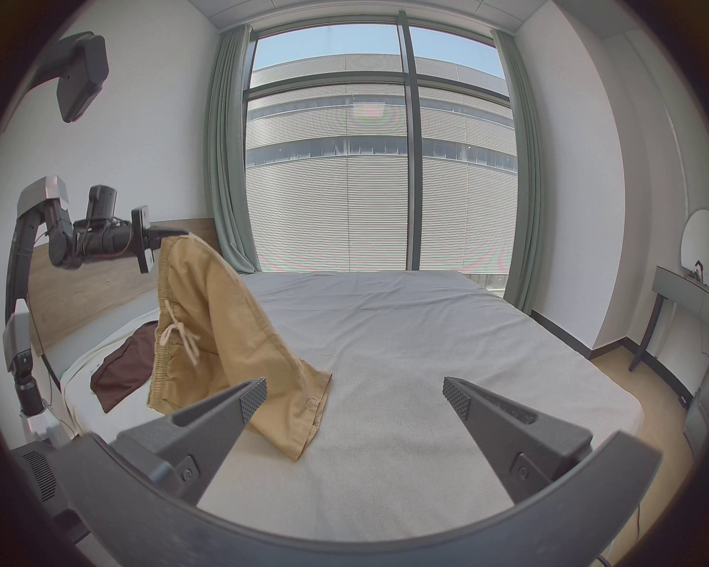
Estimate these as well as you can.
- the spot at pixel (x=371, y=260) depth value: 1.59 metres.
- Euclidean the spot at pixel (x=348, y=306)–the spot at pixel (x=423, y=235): 0.92 metres.
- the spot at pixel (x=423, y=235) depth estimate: 1.41 metres.
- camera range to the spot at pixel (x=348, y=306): 0.86 metres.
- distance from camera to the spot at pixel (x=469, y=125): 1.14 metres.
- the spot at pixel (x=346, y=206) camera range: 1.46 metres.
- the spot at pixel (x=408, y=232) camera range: 1.49 metres.
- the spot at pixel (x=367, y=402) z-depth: 0.37 metres.
